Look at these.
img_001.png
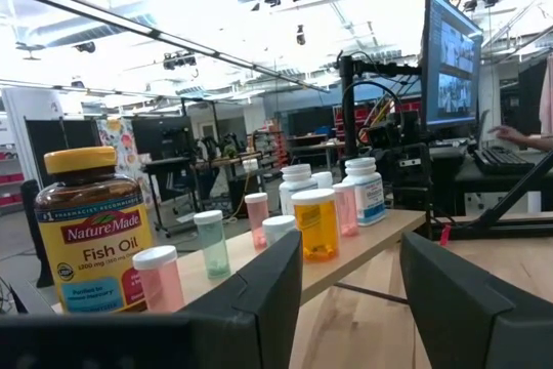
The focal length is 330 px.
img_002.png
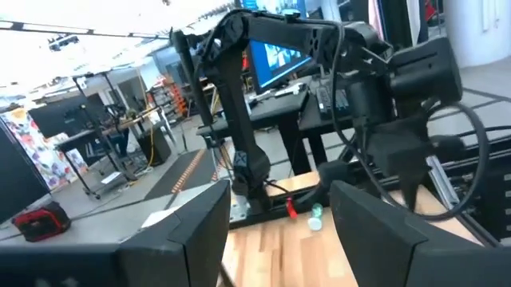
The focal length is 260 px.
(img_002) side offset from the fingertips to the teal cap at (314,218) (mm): 103 right
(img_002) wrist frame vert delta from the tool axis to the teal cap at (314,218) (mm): 264 down
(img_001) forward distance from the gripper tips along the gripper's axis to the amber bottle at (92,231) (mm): 130
